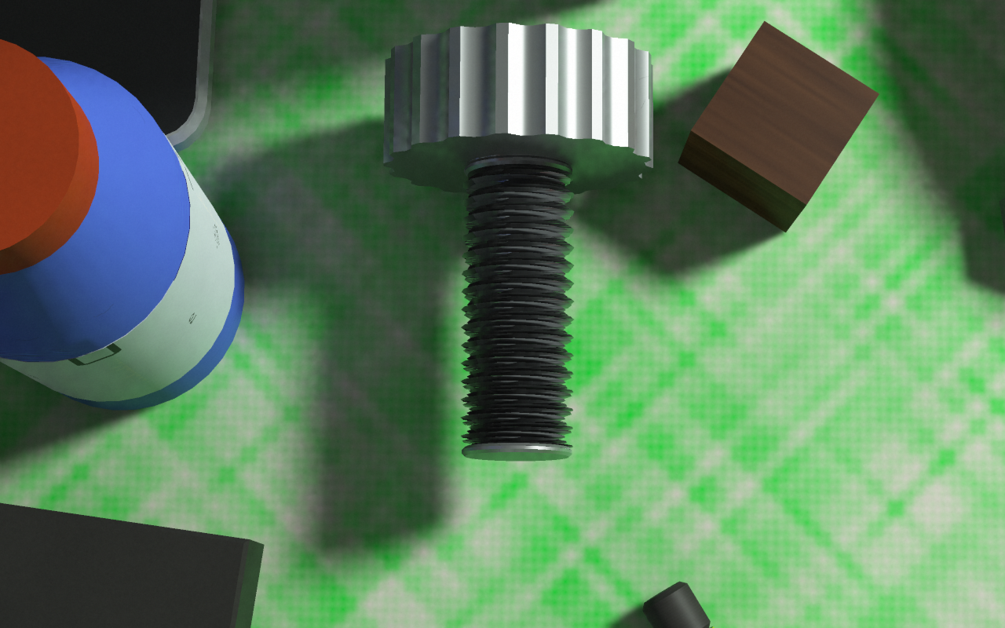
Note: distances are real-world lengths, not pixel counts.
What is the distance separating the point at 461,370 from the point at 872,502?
0.080 m

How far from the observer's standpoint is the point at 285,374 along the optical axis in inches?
14.14

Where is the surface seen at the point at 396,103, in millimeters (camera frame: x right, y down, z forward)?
(-18, -37, 332)

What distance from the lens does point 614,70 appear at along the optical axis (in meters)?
0.328

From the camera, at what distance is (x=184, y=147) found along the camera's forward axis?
0.364 meters

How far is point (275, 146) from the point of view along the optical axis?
36.6 centimetres

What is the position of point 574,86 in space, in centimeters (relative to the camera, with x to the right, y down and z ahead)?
(1.2, -3.8, 32.2)

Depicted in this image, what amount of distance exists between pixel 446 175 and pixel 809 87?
6.7 centimetres

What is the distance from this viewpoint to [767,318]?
14.23 inches

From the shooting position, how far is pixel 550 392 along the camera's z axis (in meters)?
0.328

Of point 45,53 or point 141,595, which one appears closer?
point 141,595

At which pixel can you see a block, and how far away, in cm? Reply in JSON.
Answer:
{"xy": [776, 126], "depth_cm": 34.2}

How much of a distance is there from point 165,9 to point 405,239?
6.3 cm

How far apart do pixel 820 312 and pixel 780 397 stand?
0.018 meters

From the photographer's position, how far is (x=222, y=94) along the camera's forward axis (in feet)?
1.207

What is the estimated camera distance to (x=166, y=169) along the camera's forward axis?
28.3cm

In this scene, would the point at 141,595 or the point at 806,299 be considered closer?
the point at 141,595
